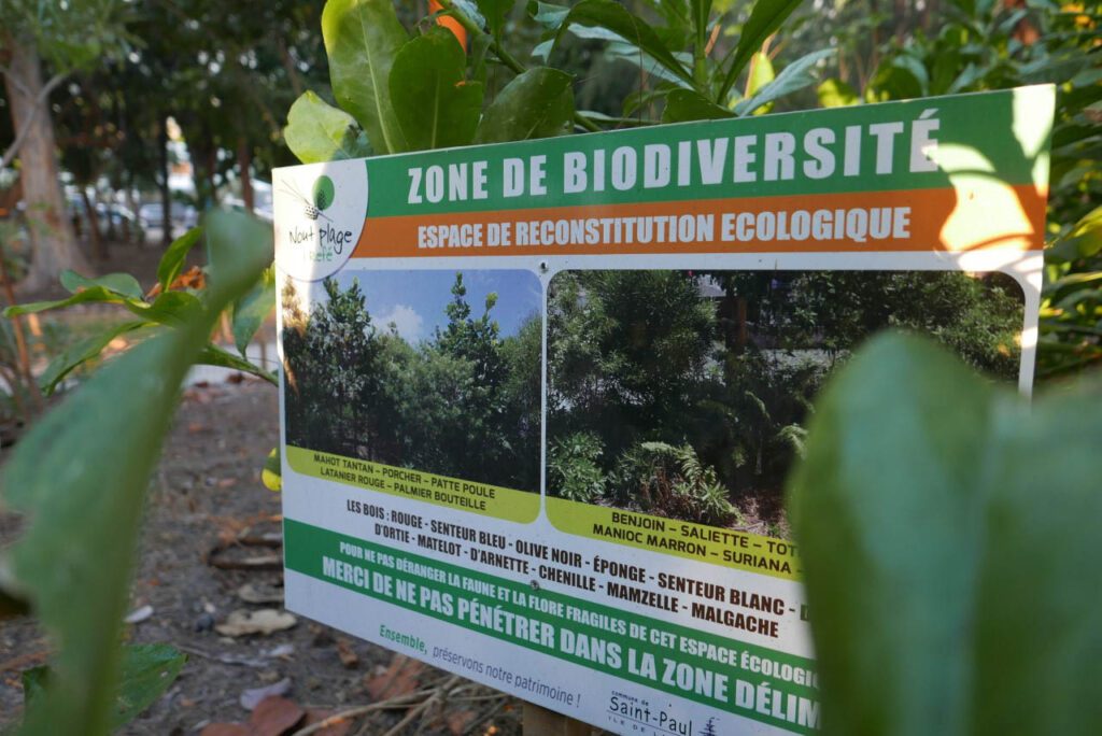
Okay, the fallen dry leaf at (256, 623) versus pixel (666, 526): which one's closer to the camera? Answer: pixel (666, 526)
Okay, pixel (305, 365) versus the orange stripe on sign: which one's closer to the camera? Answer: the orange stripe on sign
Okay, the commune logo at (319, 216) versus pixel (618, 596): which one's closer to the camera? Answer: pixel (618, 596)
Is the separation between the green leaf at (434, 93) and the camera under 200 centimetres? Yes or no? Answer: yes
